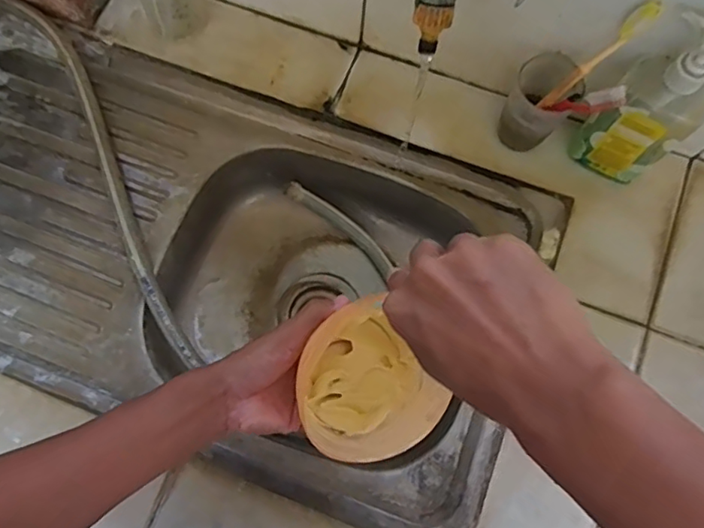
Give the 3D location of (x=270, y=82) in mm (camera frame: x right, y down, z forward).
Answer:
(-99, -213, 668)

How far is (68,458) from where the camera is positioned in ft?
1.22

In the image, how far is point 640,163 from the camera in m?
0.60

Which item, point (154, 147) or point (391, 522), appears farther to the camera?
point (154, 147)

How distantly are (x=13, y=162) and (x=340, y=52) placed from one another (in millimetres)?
406

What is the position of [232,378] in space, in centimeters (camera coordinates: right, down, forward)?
(-9.0, 8.5, 40.9)

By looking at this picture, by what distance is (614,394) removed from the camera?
8.80 inches

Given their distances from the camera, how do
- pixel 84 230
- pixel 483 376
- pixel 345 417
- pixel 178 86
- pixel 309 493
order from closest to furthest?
pixel 483 376 → pixel 345 417 → pixel 309 493 → pixel 84 230 → pixel 178 86

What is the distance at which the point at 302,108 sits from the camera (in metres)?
0.67

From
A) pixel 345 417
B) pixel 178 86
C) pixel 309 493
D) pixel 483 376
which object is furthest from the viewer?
pixel 178 86

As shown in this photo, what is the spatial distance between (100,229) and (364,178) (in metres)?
0.33

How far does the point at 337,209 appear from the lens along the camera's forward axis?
28.81 inches

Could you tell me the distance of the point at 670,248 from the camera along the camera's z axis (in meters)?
0.64

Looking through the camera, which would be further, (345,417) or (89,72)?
(89,72)

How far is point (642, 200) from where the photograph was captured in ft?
2.13

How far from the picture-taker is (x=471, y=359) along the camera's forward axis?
0.26 m

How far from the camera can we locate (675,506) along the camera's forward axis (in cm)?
20.8

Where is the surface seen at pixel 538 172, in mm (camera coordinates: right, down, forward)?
(209, -103, 662)

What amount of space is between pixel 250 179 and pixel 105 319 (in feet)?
0.78

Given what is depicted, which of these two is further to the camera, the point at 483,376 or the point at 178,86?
the point at 178,86

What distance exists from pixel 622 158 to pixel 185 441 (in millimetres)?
512

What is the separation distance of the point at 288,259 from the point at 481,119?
0.29 m

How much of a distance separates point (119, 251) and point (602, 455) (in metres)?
0.54
